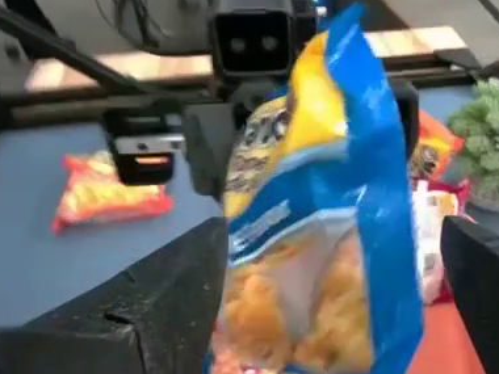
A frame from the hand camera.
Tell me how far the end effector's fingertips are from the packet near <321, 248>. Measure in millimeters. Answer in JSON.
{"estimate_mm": 7}

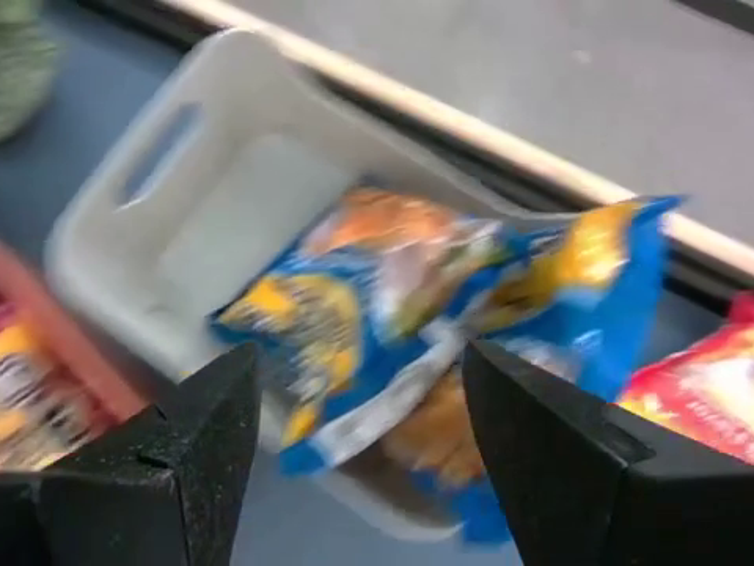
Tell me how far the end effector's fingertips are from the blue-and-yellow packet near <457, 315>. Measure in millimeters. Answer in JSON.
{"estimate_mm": 71}

